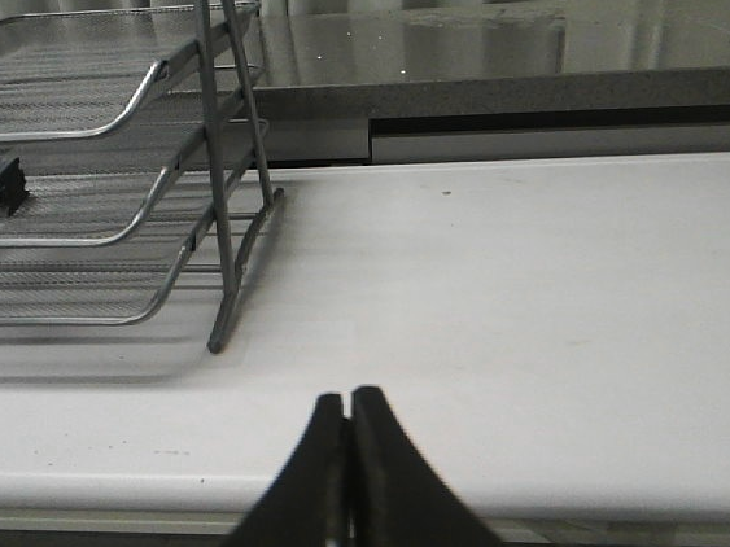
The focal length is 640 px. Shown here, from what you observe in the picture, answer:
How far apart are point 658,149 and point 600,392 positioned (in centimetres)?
42.8

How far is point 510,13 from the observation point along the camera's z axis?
42.42 inches

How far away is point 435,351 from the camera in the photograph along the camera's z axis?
1.410 ft

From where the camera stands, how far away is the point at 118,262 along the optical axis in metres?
0.54

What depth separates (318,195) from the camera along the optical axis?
671 mm

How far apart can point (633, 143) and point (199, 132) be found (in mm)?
496

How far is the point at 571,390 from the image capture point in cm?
39.0

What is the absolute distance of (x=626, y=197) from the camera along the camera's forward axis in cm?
62.7

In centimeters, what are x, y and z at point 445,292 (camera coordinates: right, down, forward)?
(6.2, 1.4, 49.4)

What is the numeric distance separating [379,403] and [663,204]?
0.58 metres

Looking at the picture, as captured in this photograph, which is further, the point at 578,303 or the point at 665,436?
the point at 578,303

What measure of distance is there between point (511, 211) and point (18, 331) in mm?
433

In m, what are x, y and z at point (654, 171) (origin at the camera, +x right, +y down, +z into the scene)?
(0.300, -0.106, 0.678)

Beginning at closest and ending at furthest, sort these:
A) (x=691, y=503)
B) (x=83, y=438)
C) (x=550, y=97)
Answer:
(x=691, y=503) < (x=83, y=438) < (x=550, y=97)

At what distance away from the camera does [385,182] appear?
2.273 ft

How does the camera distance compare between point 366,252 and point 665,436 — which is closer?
point 665,436

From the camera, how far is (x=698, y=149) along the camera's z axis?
2.342 feet

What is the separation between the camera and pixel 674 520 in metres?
0.33

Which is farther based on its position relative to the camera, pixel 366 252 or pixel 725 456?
pixel 366 252

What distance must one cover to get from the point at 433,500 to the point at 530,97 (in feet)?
2.19

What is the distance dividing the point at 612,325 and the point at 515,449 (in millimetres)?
142

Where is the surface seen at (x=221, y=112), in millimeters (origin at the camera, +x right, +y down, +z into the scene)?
(-112, -126, 494)

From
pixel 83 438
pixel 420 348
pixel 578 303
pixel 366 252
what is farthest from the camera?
pixel 366 252
